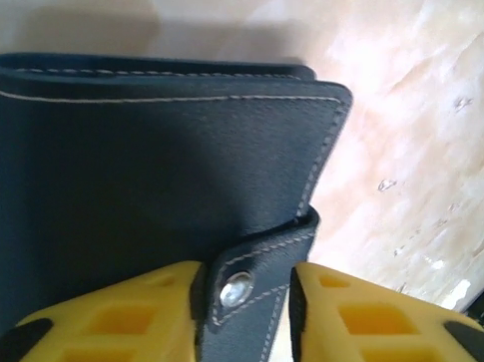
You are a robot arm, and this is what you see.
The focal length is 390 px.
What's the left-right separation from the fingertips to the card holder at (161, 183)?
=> 16 millimetres left.
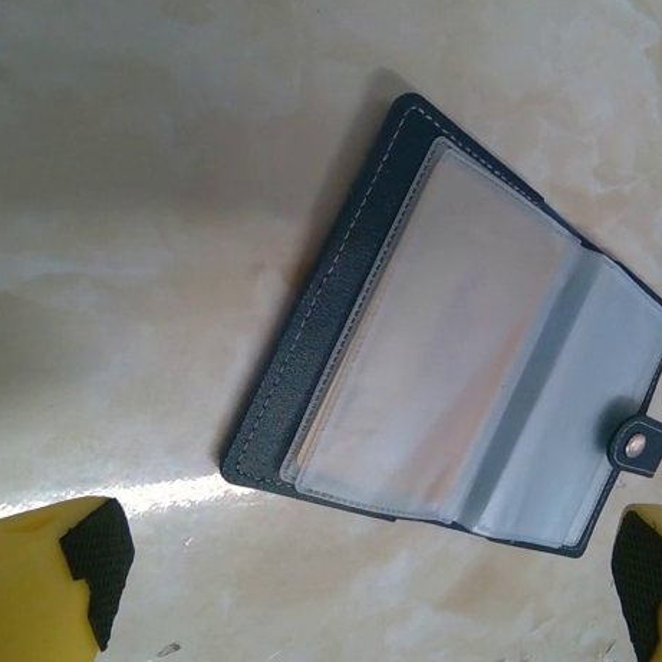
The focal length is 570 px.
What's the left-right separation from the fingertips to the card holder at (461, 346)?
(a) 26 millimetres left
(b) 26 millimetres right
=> (b)
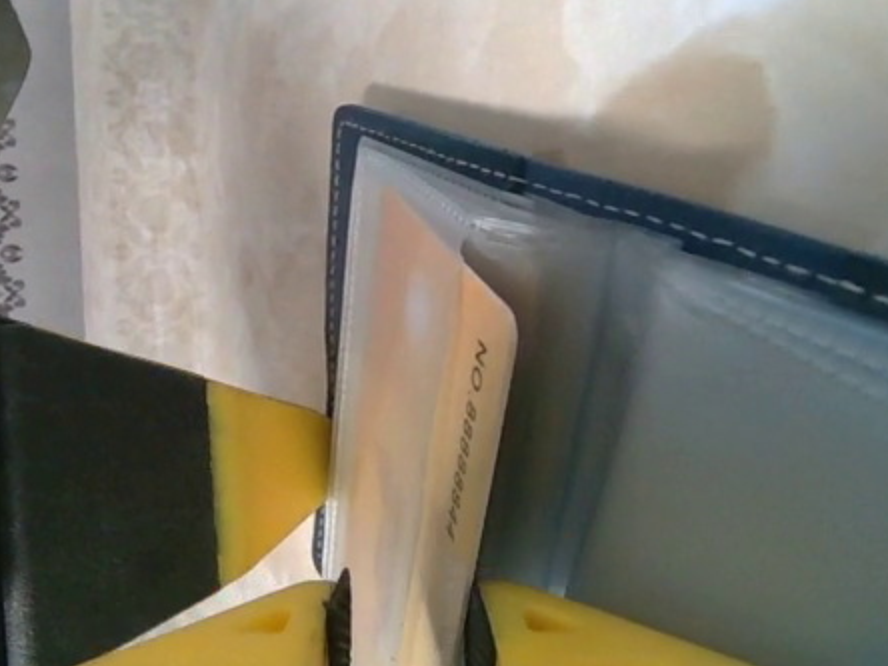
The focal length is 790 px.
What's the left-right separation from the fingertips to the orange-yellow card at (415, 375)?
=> 1 millimetre right.
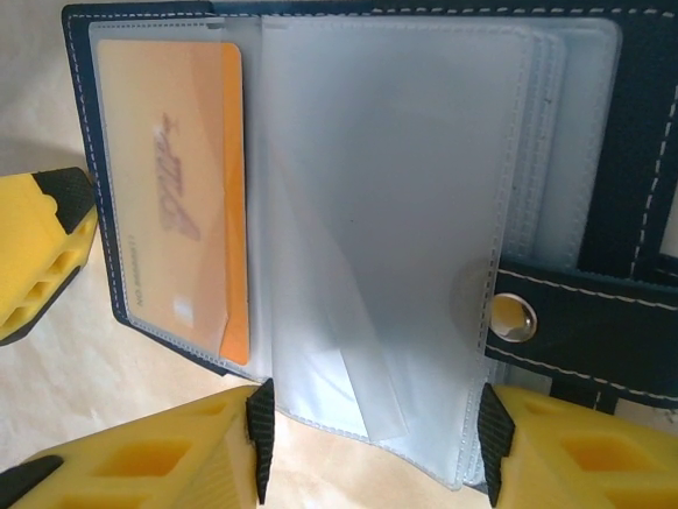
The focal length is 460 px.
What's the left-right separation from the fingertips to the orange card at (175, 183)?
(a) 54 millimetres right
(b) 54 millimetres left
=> (b)
